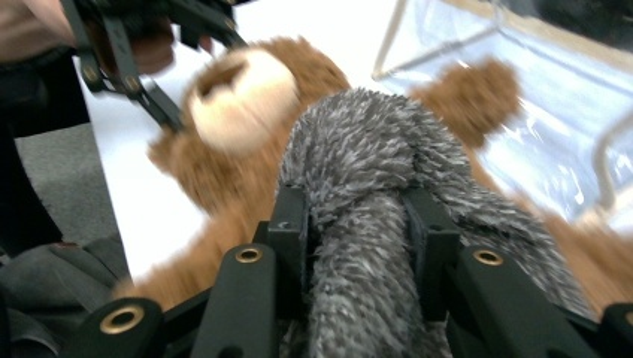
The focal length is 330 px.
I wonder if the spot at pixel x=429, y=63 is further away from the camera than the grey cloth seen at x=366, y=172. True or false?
True.
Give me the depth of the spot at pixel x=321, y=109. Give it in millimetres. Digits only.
99
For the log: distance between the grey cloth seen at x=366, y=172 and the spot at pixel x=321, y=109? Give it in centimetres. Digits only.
2.8
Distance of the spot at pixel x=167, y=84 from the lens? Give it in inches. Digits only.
15.2
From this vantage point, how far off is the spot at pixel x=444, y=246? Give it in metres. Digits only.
0.068
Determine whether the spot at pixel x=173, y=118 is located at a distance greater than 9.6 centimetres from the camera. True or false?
True.
